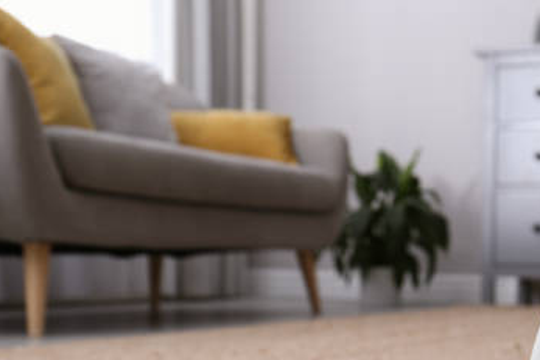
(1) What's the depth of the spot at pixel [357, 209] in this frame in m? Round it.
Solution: 5.7 m
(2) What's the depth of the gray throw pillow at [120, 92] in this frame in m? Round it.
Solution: 4.9 m
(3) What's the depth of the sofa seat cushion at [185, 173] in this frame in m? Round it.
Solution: 4.4 m
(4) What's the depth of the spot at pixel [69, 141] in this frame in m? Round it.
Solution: 4.1 m
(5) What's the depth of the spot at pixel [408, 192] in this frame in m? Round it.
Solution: 5.7 m
